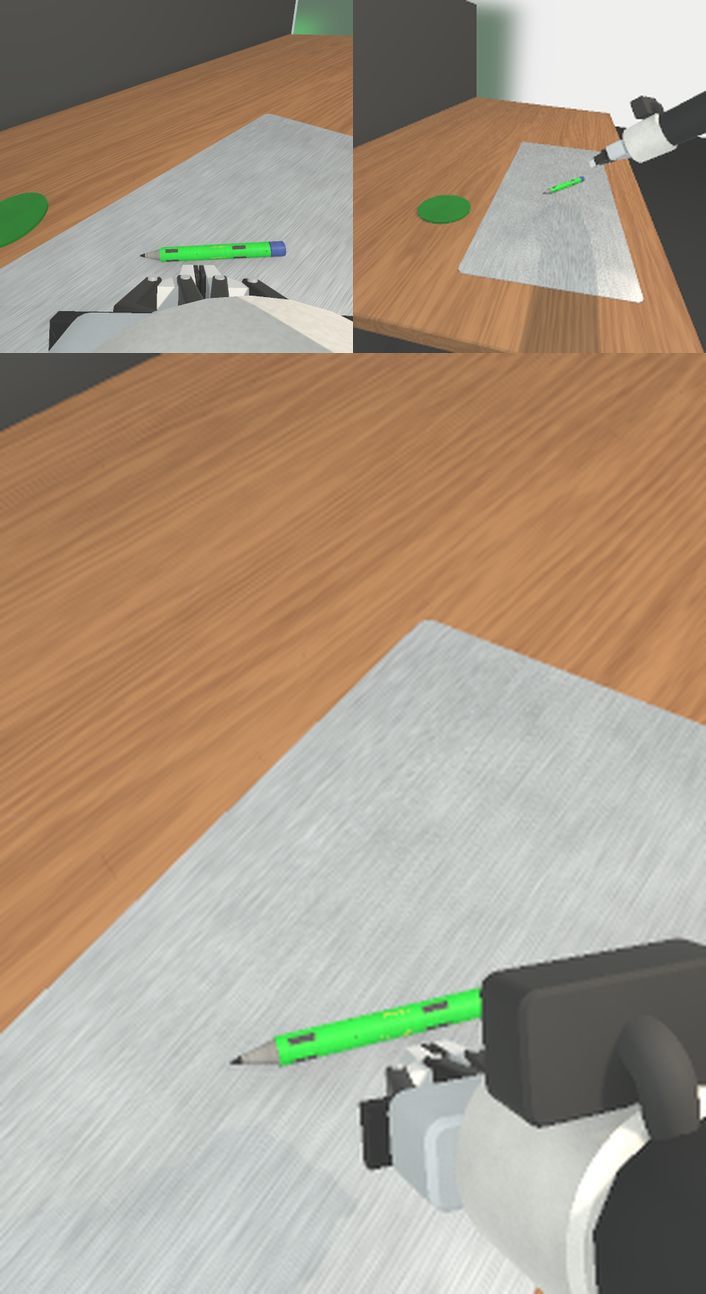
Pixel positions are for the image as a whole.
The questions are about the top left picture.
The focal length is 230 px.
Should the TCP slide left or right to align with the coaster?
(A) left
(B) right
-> (A) left
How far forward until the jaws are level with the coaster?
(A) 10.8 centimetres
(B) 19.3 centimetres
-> (B) 19.3 centimetres
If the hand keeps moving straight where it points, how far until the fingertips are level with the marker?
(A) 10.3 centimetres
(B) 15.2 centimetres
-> (A) 10.3 centimetres
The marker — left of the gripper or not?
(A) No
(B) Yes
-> (A) No
